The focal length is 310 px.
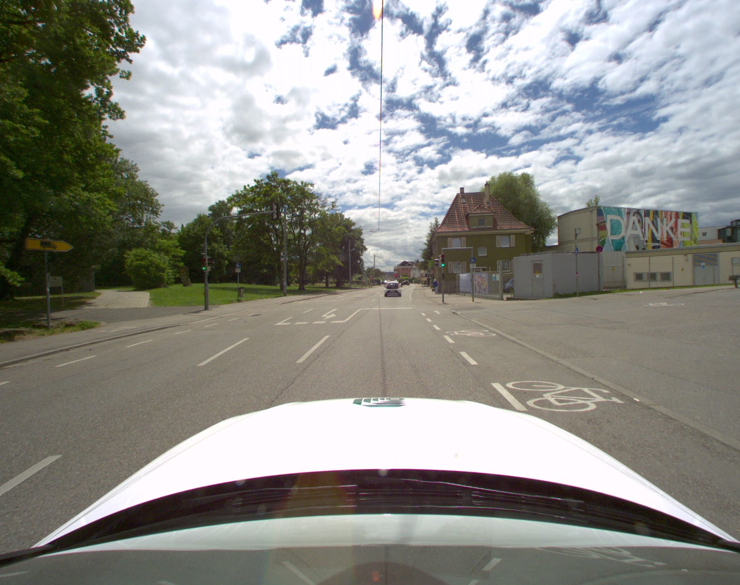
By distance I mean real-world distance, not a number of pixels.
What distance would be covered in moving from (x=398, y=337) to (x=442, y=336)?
1217mm

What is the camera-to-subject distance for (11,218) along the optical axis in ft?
32.0

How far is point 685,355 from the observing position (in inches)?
219

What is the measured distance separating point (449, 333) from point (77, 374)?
8375 millimetres

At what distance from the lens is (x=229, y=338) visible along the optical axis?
983 centimetres

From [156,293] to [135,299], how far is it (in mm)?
5818

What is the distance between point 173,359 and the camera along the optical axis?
23.2ft

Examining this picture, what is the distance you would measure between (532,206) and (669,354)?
146 feet

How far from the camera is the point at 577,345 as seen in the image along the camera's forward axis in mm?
6851

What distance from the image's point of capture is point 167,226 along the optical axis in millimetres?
57446

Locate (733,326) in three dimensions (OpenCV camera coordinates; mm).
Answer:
(8769, 795, 7489)

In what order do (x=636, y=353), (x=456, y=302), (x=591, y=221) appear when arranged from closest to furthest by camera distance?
(x=636, y=353) < (x=456, y=302) < (x=591, y=221)

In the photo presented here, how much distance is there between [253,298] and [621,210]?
47152 millimetres

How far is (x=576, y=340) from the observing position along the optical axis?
23.9 feet

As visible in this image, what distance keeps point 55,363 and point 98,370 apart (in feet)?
6.15

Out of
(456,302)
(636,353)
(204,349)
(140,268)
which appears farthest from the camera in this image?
(140,268)

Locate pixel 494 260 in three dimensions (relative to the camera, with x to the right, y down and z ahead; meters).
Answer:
(13.95, -3.52, 34.82)

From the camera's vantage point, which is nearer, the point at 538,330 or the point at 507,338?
the point at 507,338

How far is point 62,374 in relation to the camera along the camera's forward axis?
247 inches

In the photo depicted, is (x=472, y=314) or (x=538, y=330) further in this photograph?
(x=472, y=314)

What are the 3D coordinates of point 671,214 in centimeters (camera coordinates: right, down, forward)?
(4300, -1102, 4370)

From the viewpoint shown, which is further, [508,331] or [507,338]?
[508,331]

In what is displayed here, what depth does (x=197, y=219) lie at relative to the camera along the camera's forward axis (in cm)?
6495
